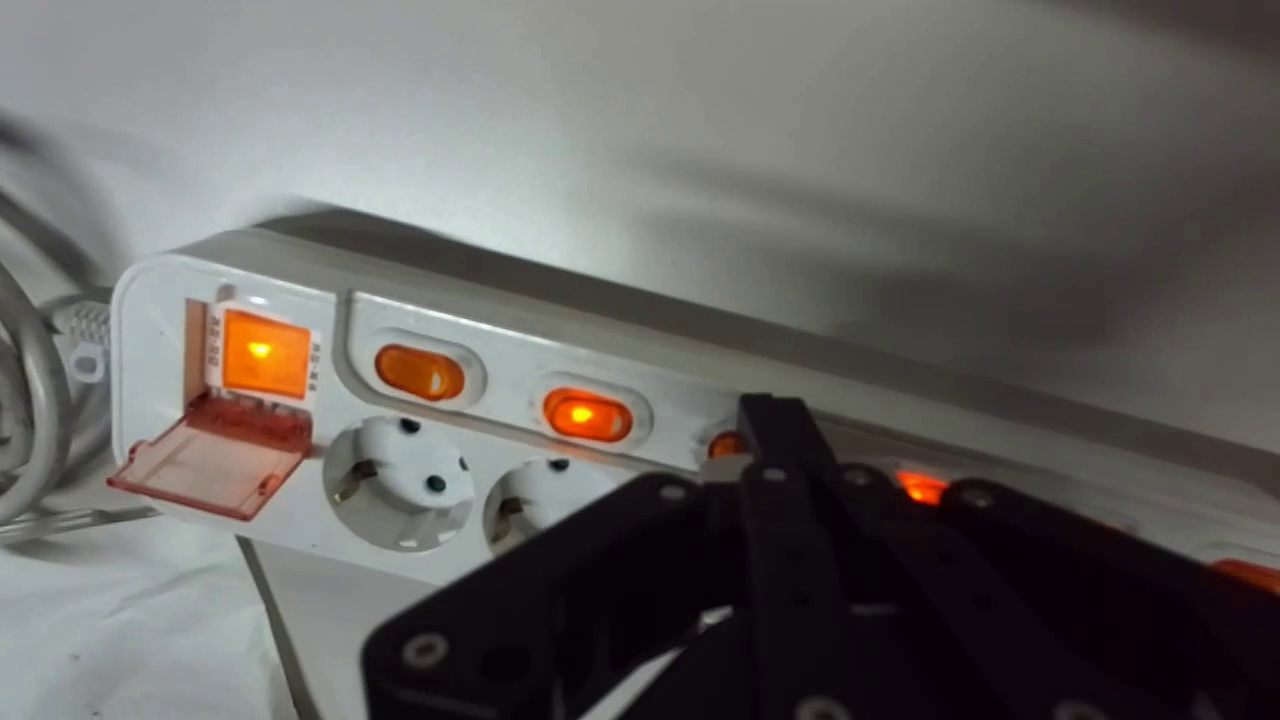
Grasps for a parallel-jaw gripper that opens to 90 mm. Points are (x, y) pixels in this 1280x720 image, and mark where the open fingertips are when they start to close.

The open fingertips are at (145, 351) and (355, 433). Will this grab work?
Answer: No

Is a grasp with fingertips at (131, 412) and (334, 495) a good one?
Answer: Yes

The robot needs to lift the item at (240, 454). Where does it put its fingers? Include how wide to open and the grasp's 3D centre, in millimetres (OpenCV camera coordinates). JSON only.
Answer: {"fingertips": [[123, 425], [341, 490]], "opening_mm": 56, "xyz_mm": [-102, 23, 182]}

